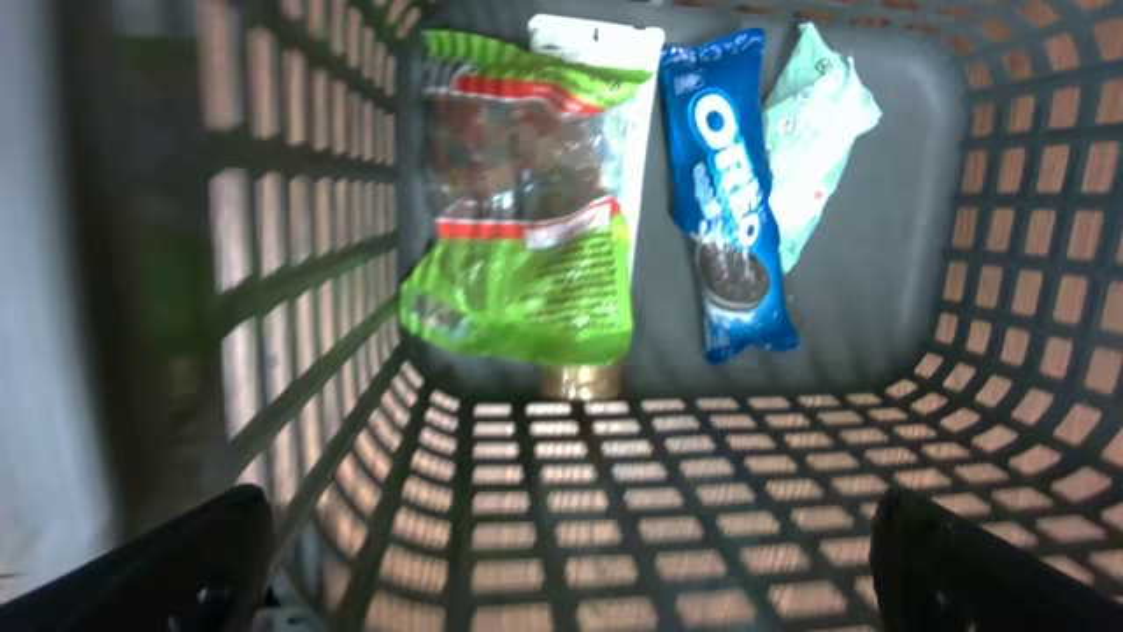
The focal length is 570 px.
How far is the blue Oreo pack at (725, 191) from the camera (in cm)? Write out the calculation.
Actual size ≈ 18.2 cm
Opposite edges: (709, 43), (743, 350)
Apparent size = √((743 − 709)² + (350 − 43)²) = 309 px
Distance from the camera = focal length × actual size ÷ apparent size = 570 × 18.2 ÷ 309 = 33.6 cm
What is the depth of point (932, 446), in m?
0.322
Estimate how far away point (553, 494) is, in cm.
26.1
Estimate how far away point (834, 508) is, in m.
0.263
